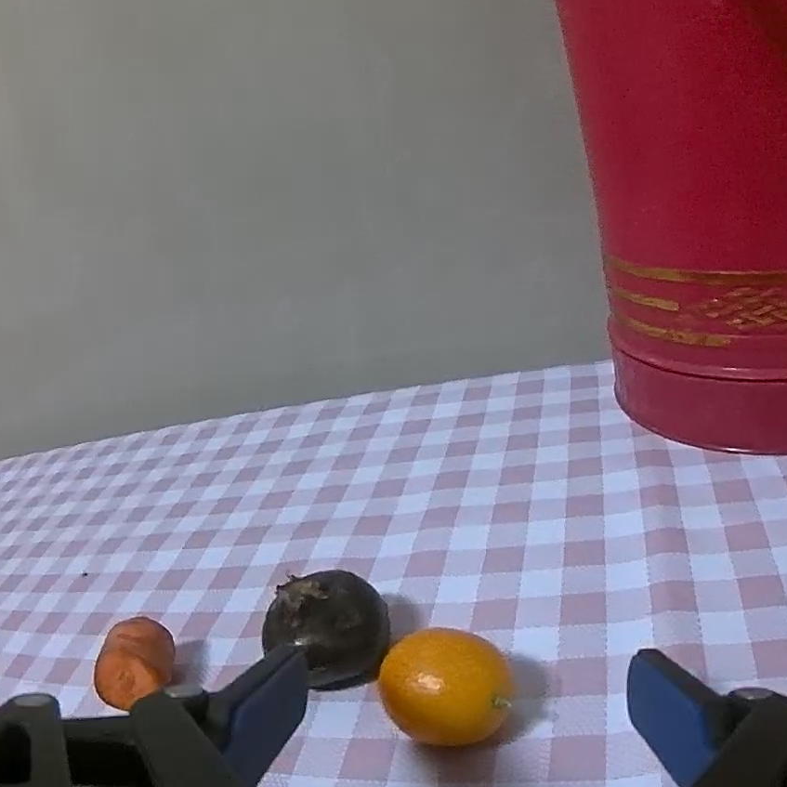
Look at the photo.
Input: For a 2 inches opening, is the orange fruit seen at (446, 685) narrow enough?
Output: Yep
